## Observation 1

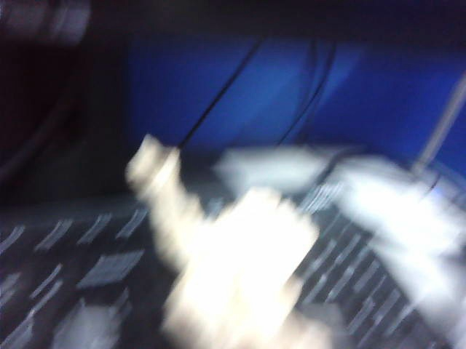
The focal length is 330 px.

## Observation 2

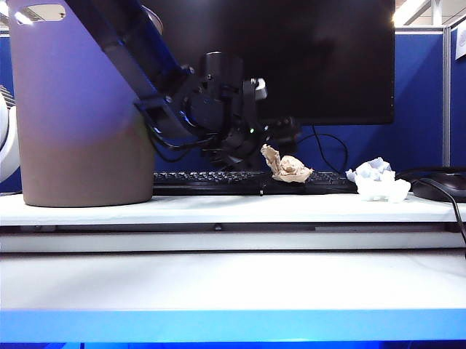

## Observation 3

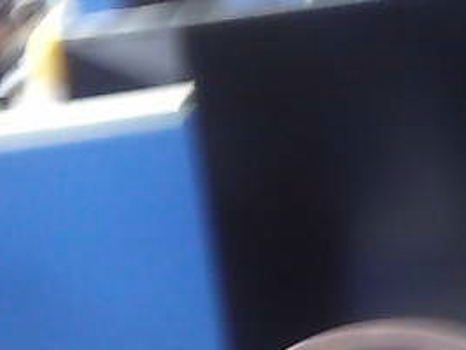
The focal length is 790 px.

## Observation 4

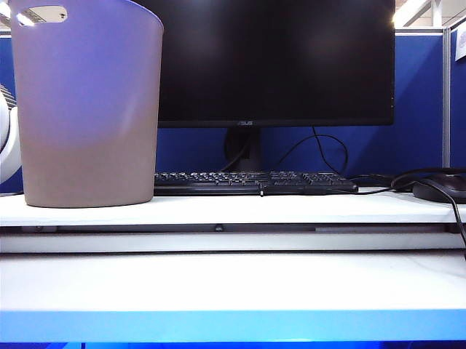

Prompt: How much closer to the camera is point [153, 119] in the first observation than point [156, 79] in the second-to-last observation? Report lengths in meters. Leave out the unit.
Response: 0.534

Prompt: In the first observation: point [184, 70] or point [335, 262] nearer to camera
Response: point [335, 262]

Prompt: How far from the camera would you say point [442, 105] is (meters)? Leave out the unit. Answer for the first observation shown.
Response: 0.502

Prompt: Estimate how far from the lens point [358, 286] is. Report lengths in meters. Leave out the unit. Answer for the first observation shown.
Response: 0.193

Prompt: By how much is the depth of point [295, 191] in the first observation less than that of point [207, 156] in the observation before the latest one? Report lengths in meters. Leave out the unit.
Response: 0.407

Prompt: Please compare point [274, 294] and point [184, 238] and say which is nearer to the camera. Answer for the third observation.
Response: point [274, 294]

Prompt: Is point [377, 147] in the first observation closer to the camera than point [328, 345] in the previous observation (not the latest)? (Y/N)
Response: Y

